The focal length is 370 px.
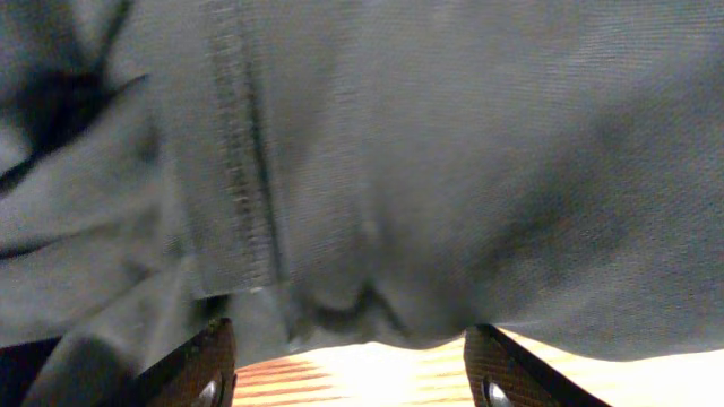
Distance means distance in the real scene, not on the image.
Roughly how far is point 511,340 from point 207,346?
65 millimetres

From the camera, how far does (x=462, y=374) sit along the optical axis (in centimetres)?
14.6

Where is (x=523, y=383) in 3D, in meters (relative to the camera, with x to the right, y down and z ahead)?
(0.030, 0.033, 0.066)

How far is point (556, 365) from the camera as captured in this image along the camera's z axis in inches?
5.26

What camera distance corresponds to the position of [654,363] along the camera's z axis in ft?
0.41

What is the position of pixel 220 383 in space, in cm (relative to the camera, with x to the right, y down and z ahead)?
(-3.2, 4.1, 8.3)

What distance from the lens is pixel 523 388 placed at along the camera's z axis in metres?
0.07

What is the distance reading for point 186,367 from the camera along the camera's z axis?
0.07 m

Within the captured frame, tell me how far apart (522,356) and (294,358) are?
0.11 m

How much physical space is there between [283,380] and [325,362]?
0.089 feet

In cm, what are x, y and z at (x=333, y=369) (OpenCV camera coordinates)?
(-1.1, 7.2, 15.8)

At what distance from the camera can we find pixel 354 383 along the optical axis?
160mm

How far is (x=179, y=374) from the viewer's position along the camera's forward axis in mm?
64

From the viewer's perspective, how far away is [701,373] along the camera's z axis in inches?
4.94

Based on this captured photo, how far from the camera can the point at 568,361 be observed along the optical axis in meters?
0.13
